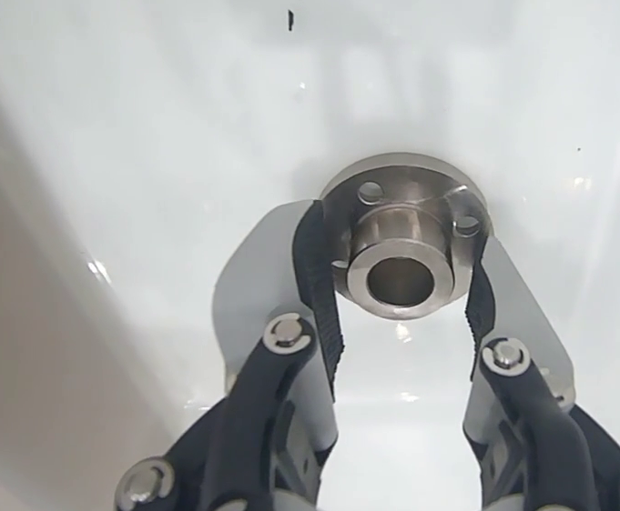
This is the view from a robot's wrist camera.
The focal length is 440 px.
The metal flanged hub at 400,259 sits 124 millimetres from the camera.
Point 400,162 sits 117 millimetres from the camera.
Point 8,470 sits 143 millimetres from the camera.
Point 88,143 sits 135 millimetres from the camera.
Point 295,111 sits 118 millimetres from the camera.
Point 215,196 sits 139 millimetres from the camera.
